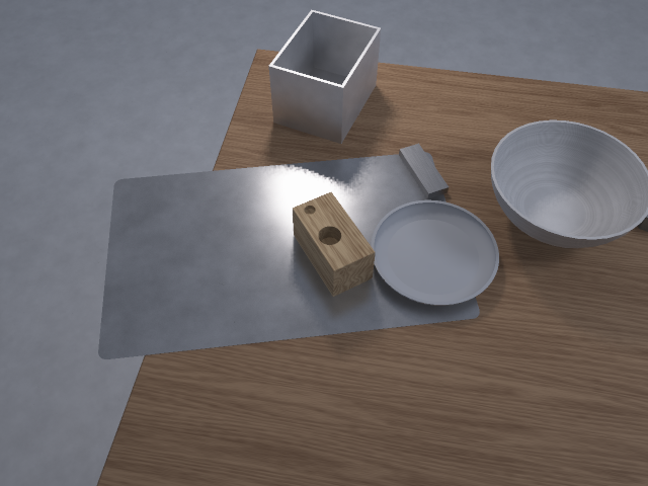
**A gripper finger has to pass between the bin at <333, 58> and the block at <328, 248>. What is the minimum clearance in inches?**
4.6 inches

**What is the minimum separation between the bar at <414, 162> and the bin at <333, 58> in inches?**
2.7 inches

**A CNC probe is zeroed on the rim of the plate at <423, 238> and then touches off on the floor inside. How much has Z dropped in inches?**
0.4 inches

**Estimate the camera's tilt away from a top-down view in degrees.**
36°

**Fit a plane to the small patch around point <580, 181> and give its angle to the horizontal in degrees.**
37°

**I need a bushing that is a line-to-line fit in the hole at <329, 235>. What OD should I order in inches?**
0.9 inches

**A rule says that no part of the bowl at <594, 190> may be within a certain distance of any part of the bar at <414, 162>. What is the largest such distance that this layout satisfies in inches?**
2.0 inches

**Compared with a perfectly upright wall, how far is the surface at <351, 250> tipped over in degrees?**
90°

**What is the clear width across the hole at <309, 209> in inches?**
0.5 inches

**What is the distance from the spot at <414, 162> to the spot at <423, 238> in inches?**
4.1 inches

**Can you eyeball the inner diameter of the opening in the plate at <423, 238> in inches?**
5.0 inches

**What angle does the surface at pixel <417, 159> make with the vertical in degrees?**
90°

